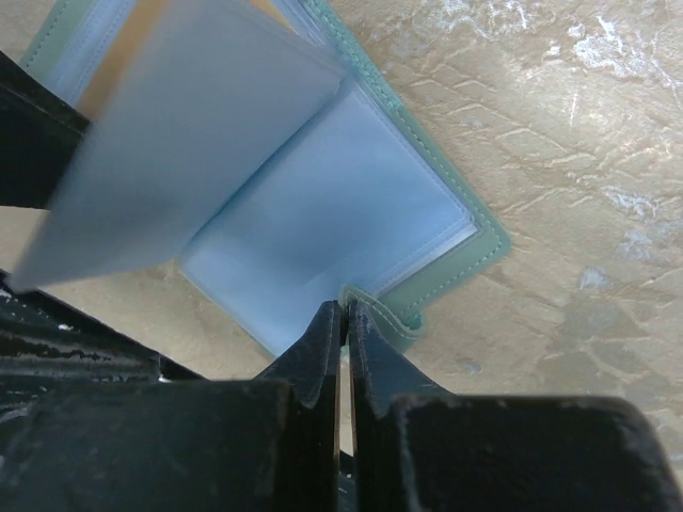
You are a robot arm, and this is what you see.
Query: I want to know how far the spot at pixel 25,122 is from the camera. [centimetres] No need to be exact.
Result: Approx. 9 centimetres.
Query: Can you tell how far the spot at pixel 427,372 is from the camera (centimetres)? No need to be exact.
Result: Approx. 17 centimetres.
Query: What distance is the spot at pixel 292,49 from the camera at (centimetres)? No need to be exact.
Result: Approx. 12 centimetres.
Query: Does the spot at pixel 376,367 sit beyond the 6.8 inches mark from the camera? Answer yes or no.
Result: No.
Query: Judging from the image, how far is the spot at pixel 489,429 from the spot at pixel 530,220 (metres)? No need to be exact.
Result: Approx. 0.12 metres.
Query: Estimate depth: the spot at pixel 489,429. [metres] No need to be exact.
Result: Approx. 0.03 metres.
